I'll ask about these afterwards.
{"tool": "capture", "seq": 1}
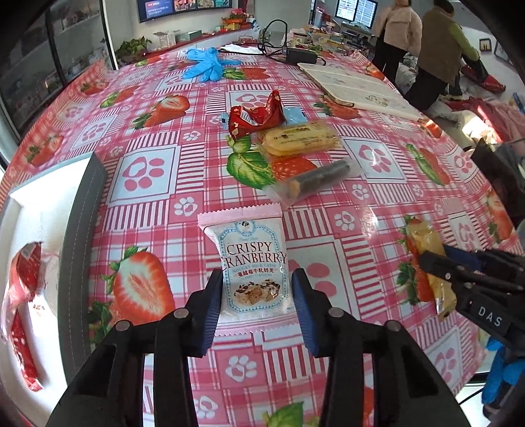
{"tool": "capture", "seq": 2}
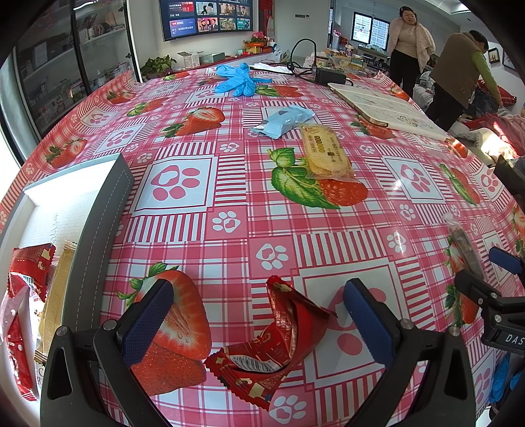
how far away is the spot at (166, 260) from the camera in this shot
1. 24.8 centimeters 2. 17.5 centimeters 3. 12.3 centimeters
3

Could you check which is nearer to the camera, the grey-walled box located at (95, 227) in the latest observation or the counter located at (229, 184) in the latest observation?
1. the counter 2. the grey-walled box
2

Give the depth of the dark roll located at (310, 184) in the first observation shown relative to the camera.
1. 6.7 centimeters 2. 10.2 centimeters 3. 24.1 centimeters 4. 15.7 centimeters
4

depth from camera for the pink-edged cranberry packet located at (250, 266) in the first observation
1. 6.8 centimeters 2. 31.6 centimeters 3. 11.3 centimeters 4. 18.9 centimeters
3

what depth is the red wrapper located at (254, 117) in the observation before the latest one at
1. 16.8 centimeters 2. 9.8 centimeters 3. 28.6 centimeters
1

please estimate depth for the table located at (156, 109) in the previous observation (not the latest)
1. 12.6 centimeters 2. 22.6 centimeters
2

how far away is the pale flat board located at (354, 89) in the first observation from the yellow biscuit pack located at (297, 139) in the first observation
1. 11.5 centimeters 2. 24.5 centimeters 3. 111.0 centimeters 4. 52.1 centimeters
2

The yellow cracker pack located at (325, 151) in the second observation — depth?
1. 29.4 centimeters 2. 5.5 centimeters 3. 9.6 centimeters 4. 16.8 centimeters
4

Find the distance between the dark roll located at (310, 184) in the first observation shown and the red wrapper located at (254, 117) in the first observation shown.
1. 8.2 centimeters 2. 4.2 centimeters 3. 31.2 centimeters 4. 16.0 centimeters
1

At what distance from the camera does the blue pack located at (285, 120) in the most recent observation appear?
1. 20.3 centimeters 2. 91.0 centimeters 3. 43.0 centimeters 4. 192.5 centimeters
1

